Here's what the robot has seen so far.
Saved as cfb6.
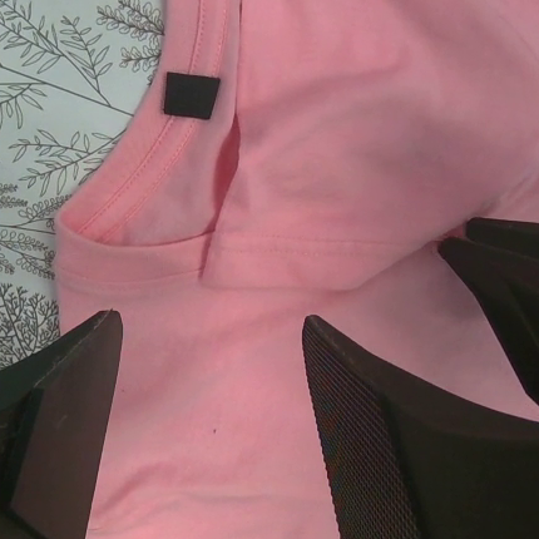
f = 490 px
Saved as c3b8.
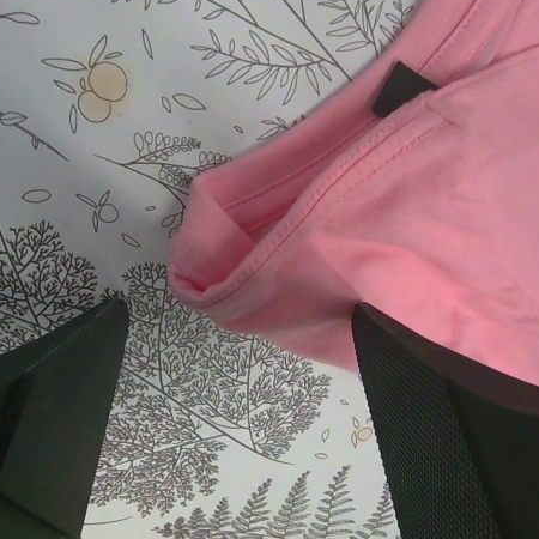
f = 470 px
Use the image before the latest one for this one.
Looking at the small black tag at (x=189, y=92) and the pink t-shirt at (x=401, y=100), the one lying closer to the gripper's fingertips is the small black tag.
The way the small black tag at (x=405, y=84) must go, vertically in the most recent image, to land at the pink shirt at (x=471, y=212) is down.
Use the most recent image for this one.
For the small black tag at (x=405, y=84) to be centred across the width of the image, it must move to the left.
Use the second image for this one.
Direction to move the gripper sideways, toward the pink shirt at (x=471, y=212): right.
